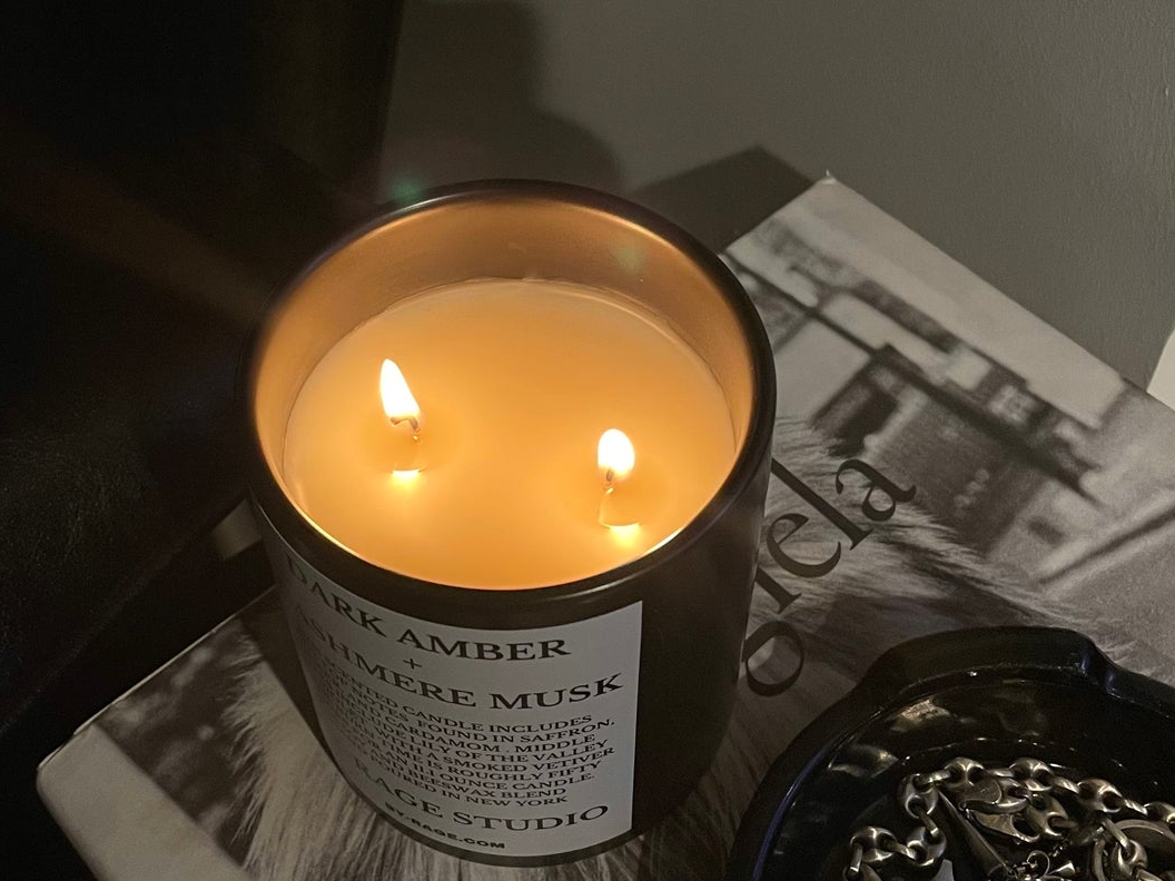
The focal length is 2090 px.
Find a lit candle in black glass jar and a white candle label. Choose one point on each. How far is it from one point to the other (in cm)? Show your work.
Lit candle in black glass jar: at (517, 512), depth ≈ 36.3 cm
White candle label: at (475, 718), depth ≈ 33.5 cm
Offset across the image ≈ 3.1 cm
Depth offset = 36.3 - 33.5 = 2.8 cm
Straight-line distance = √(offset across the image² + depth offset²) = √(3.1² + 2.8²) = 4.2 cm
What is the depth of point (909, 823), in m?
0.36
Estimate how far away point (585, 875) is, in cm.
40.0
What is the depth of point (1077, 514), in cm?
44.6
